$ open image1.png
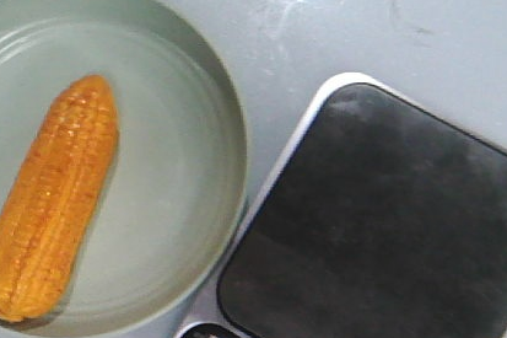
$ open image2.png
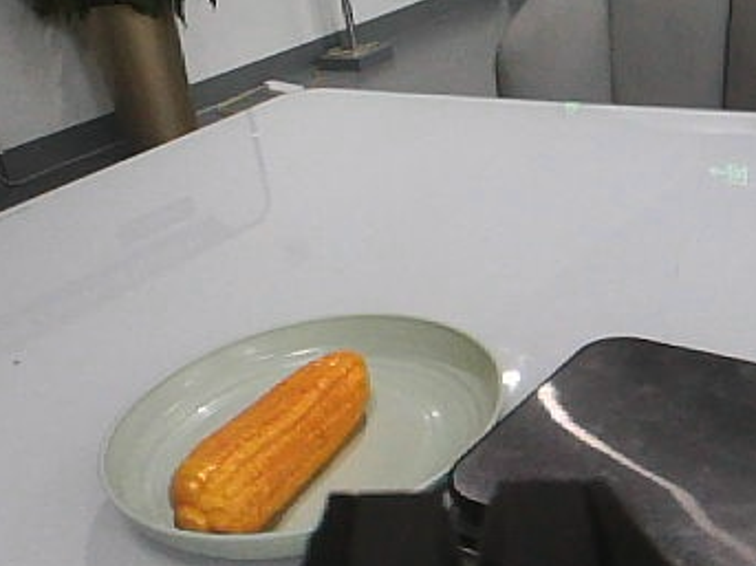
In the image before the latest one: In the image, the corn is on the left.
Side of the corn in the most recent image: left.
